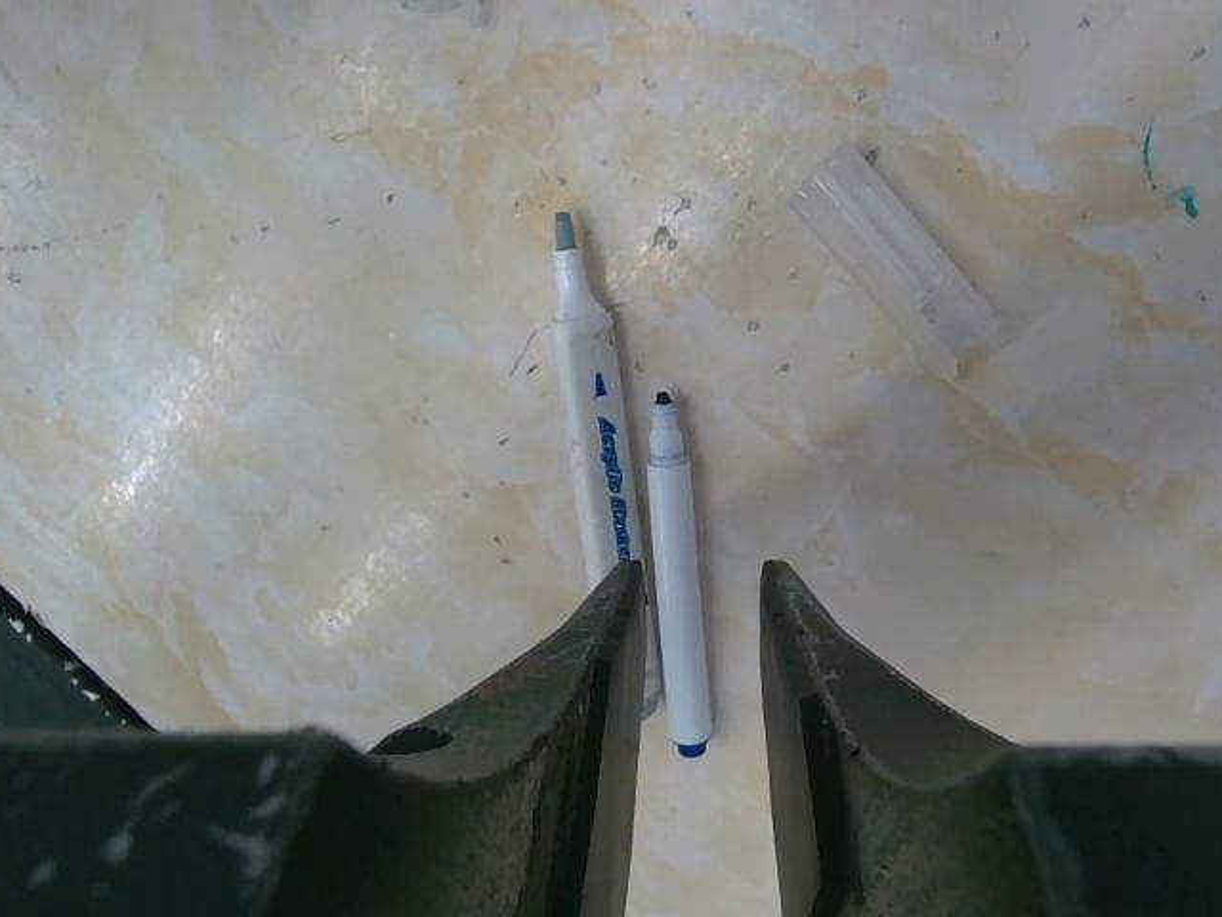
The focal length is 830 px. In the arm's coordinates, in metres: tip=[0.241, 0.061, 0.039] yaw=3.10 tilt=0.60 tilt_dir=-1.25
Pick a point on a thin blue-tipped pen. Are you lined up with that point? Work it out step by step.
Thin blue-tipped pen: at (676, 575)
Going straight down, the gripper lands at: (738, 519)
Offset right in the image: about -0.013 m
Offset up in the image: about -0.013 m
Image right, in the arm's axes = (cos(yaw), sin(yaw)) = (cos(3.10), sin(3.10)) = (-0.999, 0.042)
Image up, in the arm's axes = (-sin(yaw), cos(yaw)) = (-0.042, -0.999)
Move = offset right * image right + offset up * image up = -0.013 * (-0.999, 0.042) + (-0.013) * (-0.042, -0.999) = (0.014, 0.012) m
Goal = tip + move = (0.241, 0.061) + (0.014, 0.012) = (0.255, 0.073) m
Length of the move = sqrt(0.014^2 + 0.012^2) = 0.018 m
Lined up (within 0.02 m)? 0.018 < 0.02, so yes
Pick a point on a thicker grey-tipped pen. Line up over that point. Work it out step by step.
Thicker grey-tipped pen: at (594, 409)
Going straight down, the gripper lands at: (738, 519)
Offset right in the image: about -0.028 m
Offset up in the image: about 0.025 m
Image right, in the arm's axes = (cos(yaw), sin(yaw)) = (cos(3.10), sin(3.10)) = (-0.999, 0.042)
Image up, in the arm's axes = (-sin(yaw), cos(yaw)) = (-0.042, -0.999)
Move = offset right * image right + offset up * image up = -0.028 * (-0.999, 0.042) + 0.025 * (-0.042, -0.999) = (0.027, -0.026) m
Goal = tip + move = (0.241, 0.061) + (0.027, -0.026) = (0.268, 0.035) m
Length of the move = sqrt(0.027^2 + (-0.026)^2) = 0.037 m
Lined up before the move (within 0.02 m)? 0.037 >= 0.02, so no
